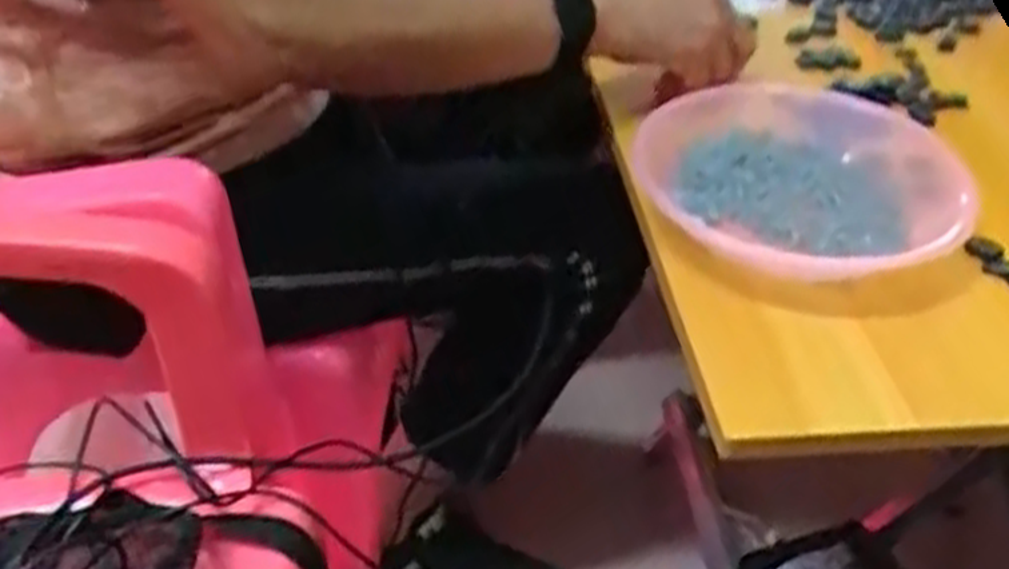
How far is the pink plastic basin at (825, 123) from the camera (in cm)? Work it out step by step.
Edge pixels: (631, 154), (979, 204)
Real size: about 21.7 cm
Size in the image = sqrt((979 - 631)^2 + (204 - 154)^2) = 352 px
Focal length: about 1050 px
Distance from the camera = focal length * real size / size in the image = 1050 * 21.7 / 352 = 64.7 cm
